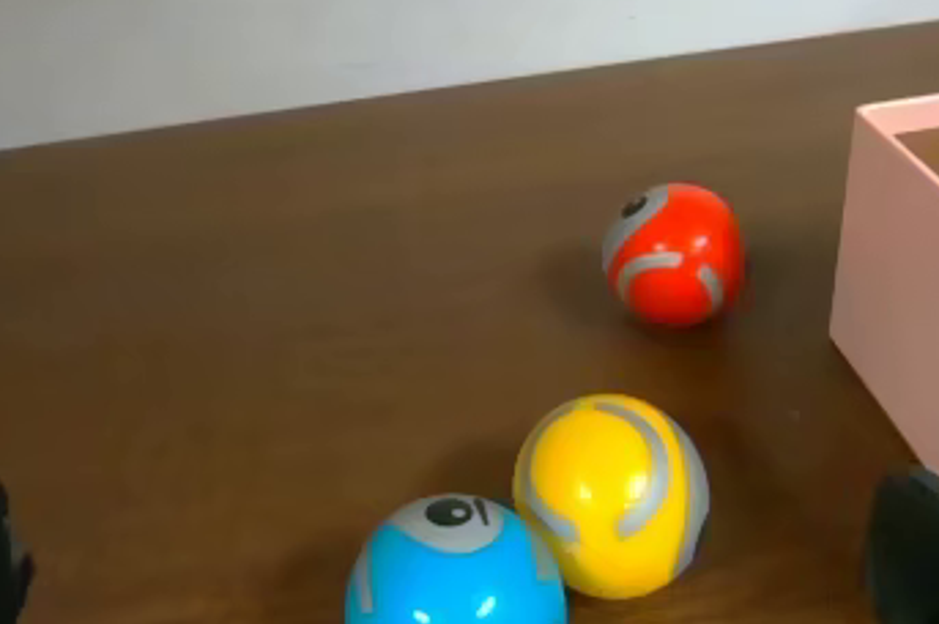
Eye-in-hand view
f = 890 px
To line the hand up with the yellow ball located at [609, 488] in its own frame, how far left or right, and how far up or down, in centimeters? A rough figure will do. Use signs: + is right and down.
+4, +11

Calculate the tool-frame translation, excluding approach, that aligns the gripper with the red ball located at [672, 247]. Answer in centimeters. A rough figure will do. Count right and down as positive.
+9, +10

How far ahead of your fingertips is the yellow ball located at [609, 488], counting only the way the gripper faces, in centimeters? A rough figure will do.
12

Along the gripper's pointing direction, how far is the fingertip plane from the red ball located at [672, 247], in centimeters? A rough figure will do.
24

